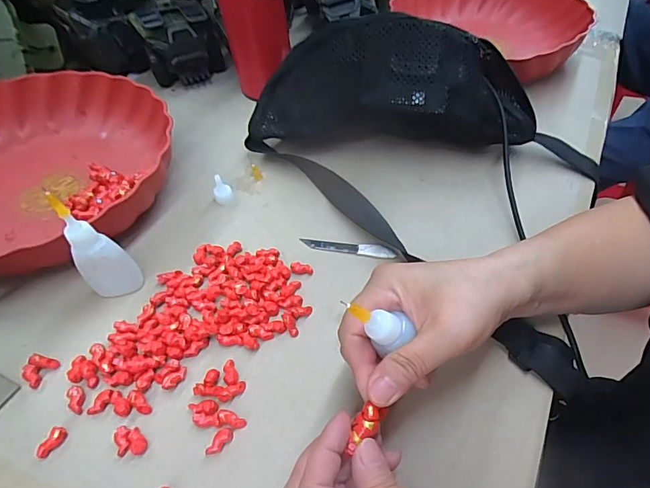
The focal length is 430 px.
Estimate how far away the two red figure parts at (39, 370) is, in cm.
29.0
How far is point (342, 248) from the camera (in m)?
0.356
